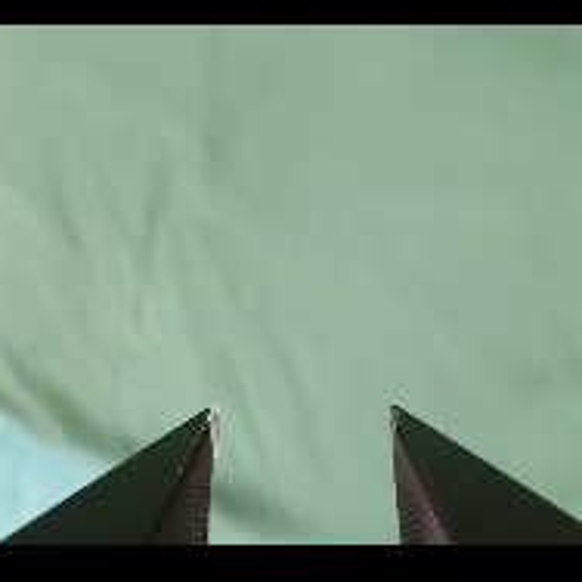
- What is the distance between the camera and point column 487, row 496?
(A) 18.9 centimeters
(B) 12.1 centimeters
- B
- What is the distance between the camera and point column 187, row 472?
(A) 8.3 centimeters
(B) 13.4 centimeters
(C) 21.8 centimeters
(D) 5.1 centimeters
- B
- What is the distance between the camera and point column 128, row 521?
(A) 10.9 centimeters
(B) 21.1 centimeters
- A
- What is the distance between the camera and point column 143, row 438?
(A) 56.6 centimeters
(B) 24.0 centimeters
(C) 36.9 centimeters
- C
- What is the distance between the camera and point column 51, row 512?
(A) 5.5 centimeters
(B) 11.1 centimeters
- B
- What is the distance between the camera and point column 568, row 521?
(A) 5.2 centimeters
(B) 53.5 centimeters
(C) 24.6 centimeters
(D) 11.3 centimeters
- D
